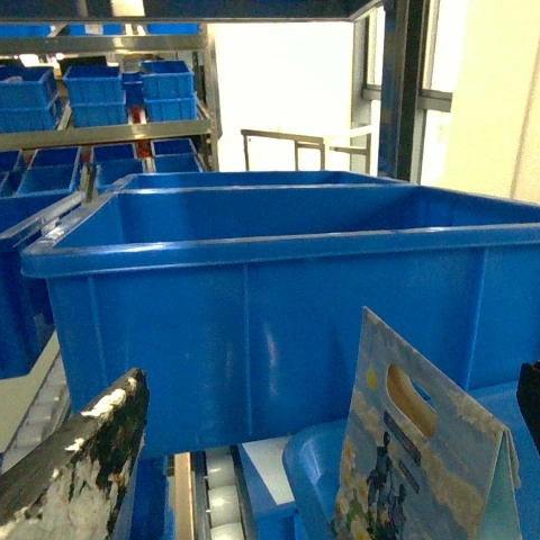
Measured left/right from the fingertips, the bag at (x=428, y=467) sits 5 centimetres right.
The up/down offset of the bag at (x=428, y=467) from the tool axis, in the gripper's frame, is 10 centimetres down.
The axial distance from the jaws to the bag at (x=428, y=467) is 5 centimetres.
